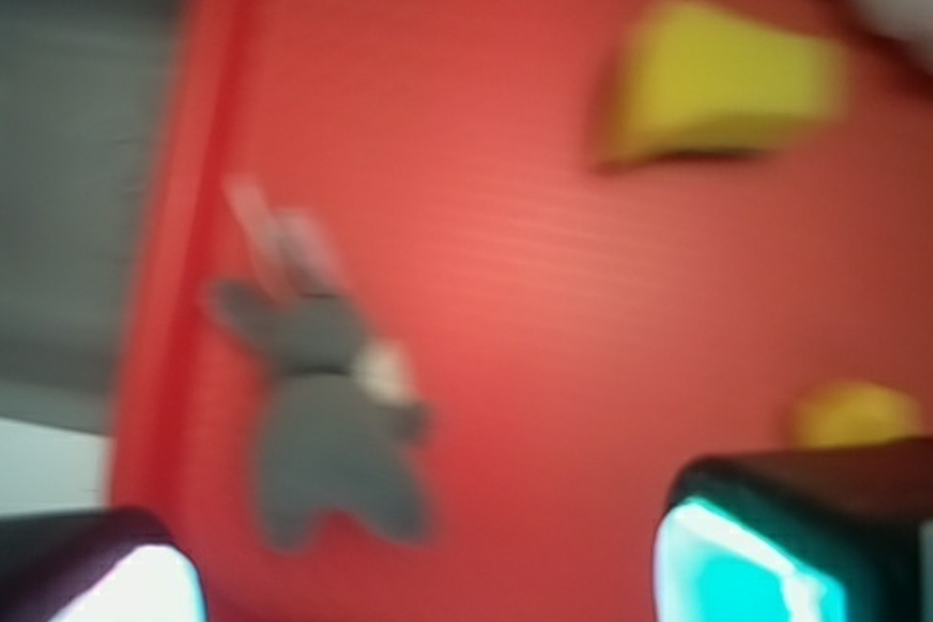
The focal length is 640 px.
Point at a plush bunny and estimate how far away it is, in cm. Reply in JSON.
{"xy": [338, 425], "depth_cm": 20.3}
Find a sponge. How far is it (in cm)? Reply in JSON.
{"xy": [713, 79], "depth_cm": 20.0}
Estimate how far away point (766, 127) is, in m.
0.21
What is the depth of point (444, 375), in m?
0.21
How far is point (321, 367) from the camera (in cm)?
20.8
